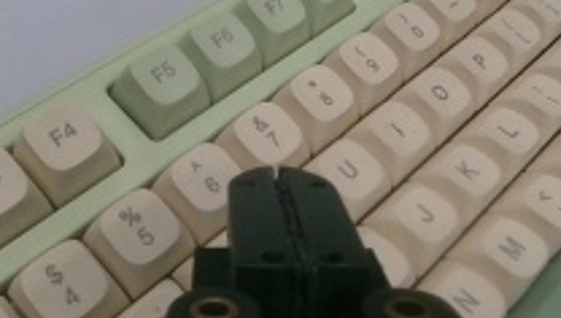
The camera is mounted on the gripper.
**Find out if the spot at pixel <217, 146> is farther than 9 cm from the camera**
yes

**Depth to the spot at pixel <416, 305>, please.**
7.2 cm

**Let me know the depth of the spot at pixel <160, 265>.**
11.8 cm

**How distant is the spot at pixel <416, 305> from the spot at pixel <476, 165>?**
8.5 cm

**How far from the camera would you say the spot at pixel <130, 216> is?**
11.8 cm

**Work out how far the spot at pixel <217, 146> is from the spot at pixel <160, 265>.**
3.0 cm

